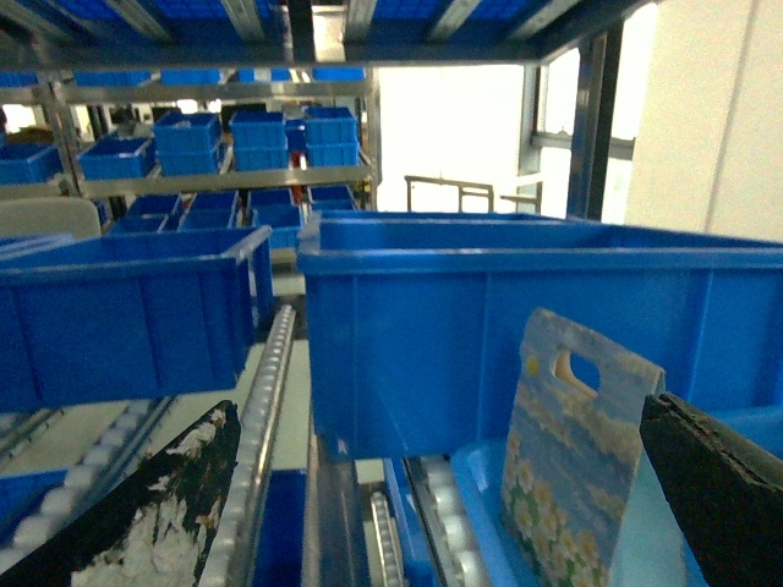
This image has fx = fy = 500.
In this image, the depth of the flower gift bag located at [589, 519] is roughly 25.0 centimetres.
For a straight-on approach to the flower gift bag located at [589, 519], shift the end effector 8.6 centimetres right and 15.0 centimetres down.
